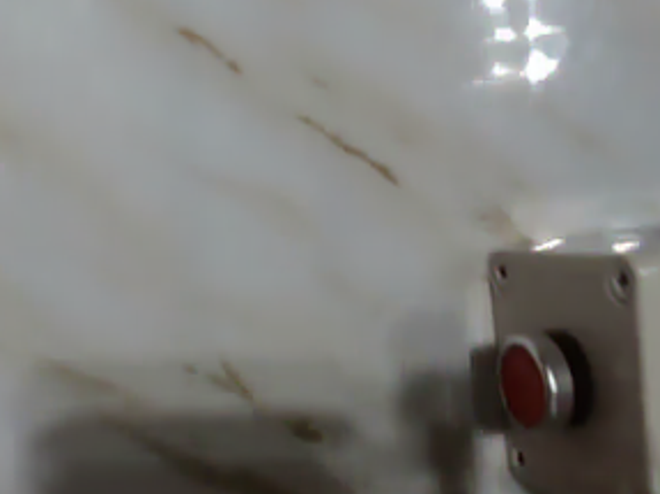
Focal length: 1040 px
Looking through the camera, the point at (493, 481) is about 34.1 cm away.
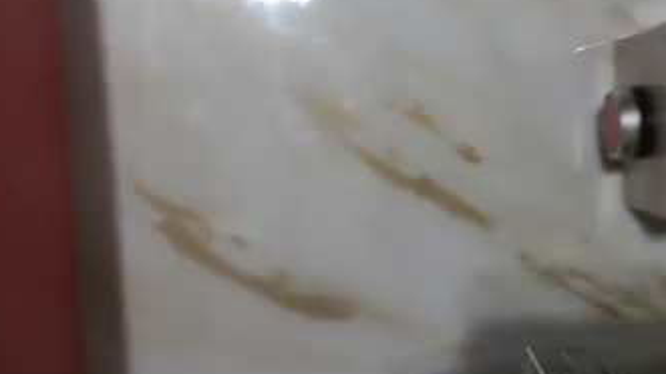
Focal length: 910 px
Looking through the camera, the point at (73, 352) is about 39.6 cm away.
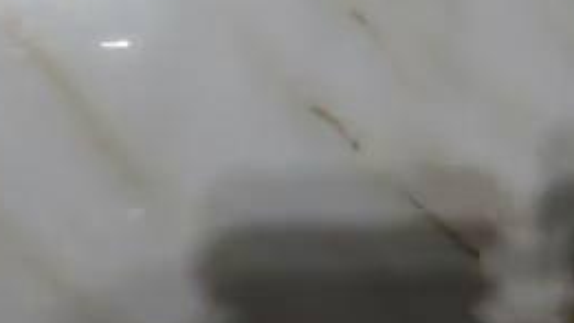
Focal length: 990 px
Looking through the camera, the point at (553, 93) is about 33.7 cm away.
